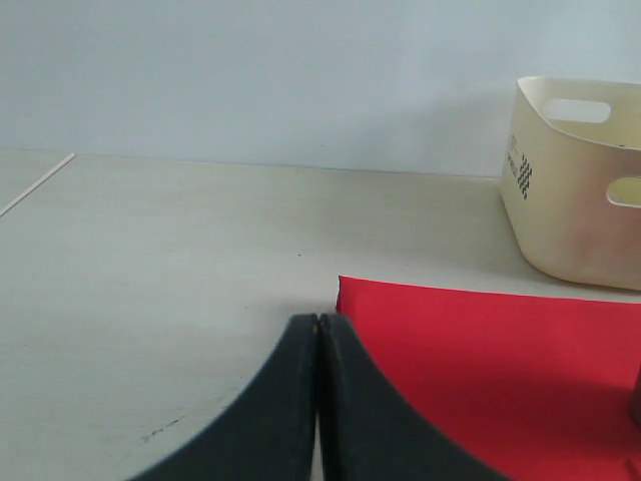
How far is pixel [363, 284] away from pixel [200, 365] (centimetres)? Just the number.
15.3

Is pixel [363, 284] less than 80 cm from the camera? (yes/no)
Yes.

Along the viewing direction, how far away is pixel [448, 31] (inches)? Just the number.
23.3

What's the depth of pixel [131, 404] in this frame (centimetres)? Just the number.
33.9

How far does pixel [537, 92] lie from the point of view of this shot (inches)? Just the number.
22.3

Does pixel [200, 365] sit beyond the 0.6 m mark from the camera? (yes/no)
No.

